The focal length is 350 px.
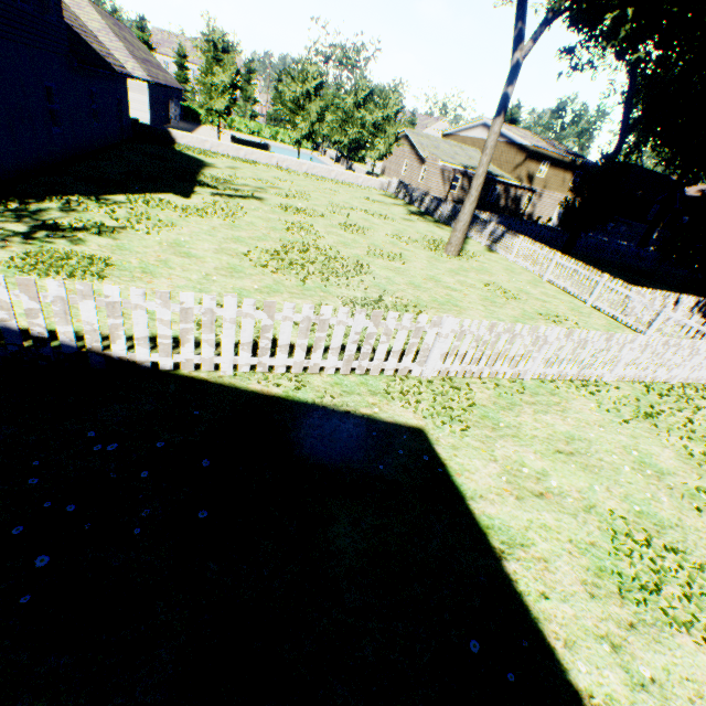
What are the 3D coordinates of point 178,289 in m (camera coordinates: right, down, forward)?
(-3.63, -1.32, 7.34)

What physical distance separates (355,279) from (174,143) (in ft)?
78.8

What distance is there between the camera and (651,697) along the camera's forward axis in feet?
10.1

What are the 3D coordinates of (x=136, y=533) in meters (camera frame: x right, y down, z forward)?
(-1.95, 1.62, 3.17)

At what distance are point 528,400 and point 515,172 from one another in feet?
134

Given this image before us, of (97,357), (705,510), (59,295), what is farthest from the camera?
(705,510)

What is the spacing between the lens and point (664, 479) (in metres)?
5.74

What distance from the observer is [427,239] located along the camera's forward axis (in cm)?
1781

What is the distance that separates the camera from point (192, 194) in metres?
14.4

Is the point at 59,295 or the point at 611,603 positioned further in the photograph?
the point at 59,295

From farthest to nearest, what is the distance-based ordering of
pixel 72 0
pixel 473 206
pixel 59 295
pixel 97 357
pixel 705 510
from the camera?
1. pixel 72 0
2. pixel 473 206
3. pixel 705 510
4. pixel 97 357
5. pixel 59 295

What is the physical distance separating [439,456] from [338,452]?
1495mm

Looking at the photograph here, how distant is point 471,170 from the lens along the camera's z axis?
3625 centimetres

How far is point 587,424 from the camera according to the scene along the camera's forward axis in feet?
21.7

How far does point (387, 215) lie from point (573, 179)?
35.8 m

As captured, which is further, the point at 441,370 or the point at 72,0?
the point at 72,0

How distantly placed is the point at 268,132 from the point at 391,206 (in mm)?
40929

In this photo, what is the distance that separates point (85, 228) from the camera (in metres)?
8.89

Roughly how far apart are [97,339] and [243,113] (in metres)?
77.3

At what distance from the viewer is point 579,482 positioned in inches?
205

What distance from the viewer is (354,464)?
4500 mm

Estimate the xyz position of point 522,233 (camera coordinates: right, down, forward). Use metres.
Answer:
(11.96, -8.46, 24.94)

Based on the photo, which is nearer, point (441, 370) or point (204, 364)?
point (204, 364)
